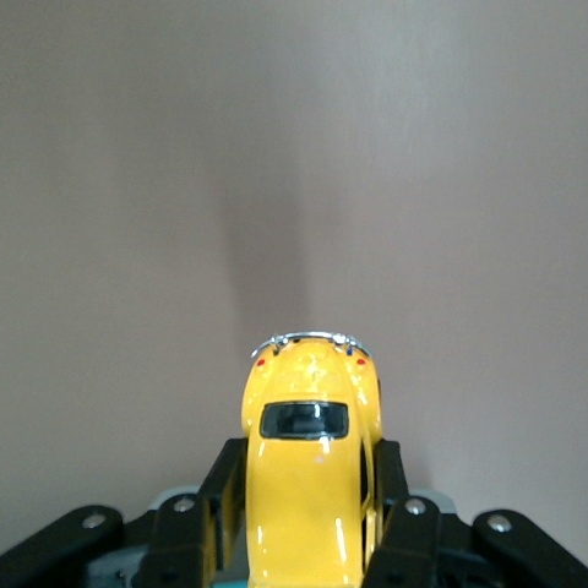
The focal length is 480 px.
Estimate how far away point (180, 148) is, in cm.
31.8
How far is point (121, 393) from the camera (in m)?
0.324
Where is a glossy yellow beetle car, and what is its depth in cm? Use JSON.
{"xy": [311, 403], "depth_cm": 14.1}
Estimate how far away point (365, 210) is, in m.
0.318
